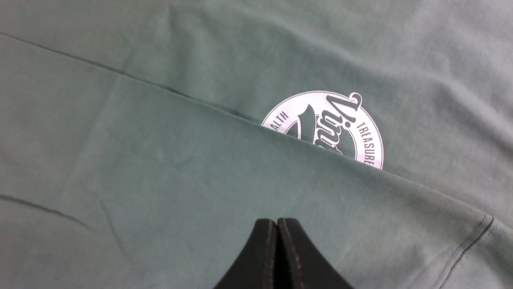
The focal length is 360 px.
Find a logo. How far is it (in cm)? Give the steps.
Location: (321, 117)
Edges: (321, 146), (340, 94)
Size in pixels = sqrt((340 - 321)**2 + (146 - 94)**2) = 55 px
Actual size ~ 3.8 cm
Depth = focal length * actual size / size in pixels = 360 * 3.8 / 55 = 24.9 cm
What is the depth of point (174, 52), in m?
0.26
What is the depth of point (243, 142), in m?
0.24
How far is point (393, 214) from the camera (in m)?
0.23
